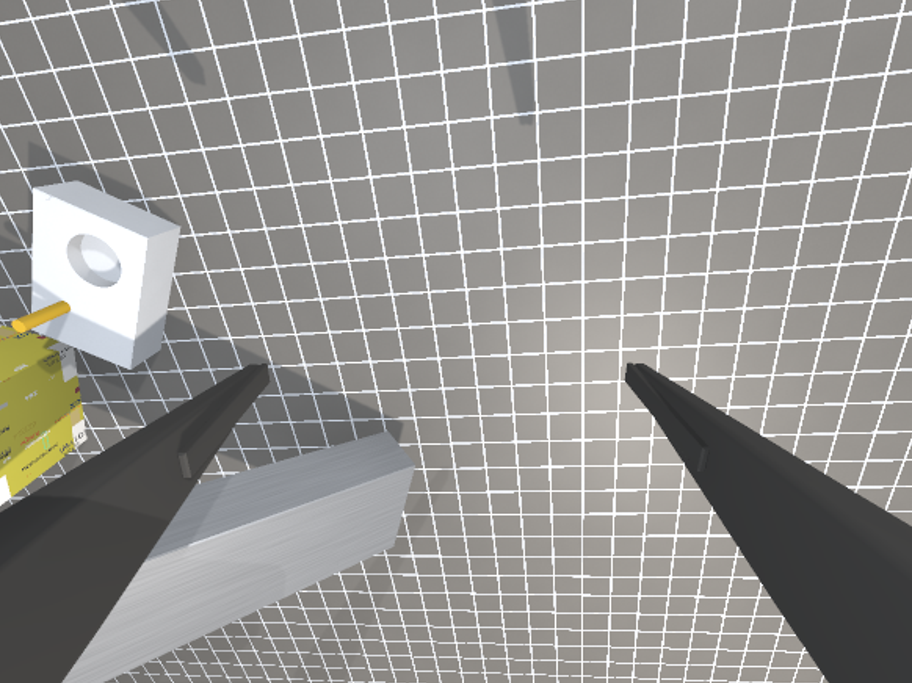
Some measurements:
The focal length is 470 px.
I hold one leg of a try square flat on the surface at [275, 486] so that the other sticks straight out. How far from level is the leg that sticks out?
0 degrees
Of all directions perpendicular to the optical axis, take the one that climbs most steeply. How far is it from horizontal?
27 degrees
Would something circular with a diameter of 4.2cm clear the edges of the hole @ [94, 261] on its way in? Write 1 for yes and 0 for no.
0
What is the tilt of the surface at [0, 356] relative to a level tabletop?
90 degrees
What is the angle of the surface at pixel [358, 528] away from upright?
46 degrees
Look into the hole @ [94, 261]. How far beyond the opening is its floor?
0.7cm
